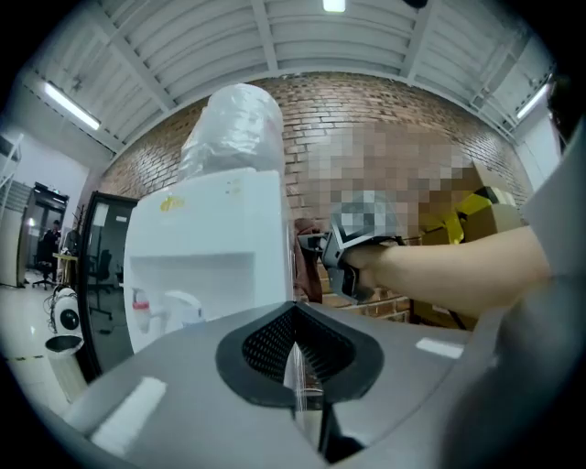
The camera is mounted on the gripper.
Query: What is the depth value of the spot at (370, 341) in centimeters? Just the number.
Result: 5.1
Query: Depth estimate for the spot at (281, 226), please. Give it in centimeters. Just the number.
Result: 13.7
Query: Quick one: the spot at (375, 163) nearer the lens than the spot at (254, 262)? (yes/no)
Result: no
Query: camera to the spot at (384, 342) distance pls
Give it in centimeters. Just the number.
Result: 4.8
